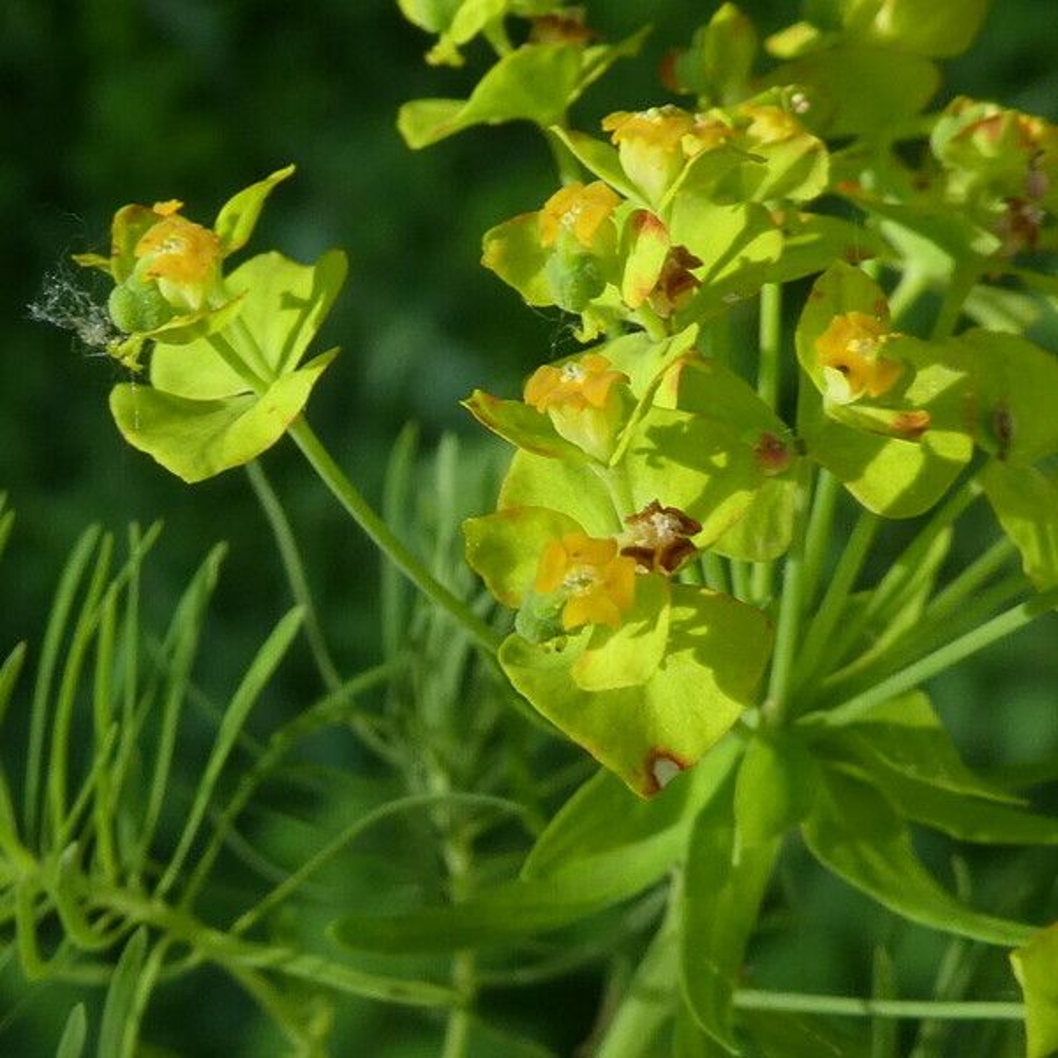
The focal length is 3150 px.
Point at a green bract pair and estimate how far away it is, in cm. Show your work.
Pixel: (210, 332)
Edges: (210, 476), (221, 208)
Apparent size = √((221 − 210)² + (476 − 208)²) = 268 px
Real size ≈ 1.3 cm
Distance from the camera = focal length × real size ÷ apparent size = 3150 × 1.3 ÷ 268 = 15.3 cm
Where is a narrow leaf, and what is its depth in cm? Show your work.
Pixel: (891, 863)
Edges: (817, 801), (1013, 946)
Apparent size = √((1013 − 817)² + (946 − 801)²) = 244 px
Real size ≈ 1.2 cm
Distance from the camera = focal length × real size ÷ apparent size = 3150 × 1.2 ÷ 244 = 15.5 cm
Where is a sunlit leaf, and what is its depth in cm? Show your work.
Pixel: (663, 702)
Edges: (547, 716), (766, 656)
Apparent size = √((766 − 547)² + (716 − 656)²) = 227 px
Real size ≈ 1.0 cm
Distance from the camera = focal length × real size ÷ apparent size = 3150 × 1.0 ÷ 227 = 13.9 cm
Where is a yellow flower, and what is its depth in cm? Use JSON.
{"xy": [667, 129], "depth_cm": 14.6}
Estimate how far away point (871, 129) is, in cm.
16.6
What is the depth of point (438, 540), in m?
0.193
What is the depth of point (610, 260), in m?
0.143
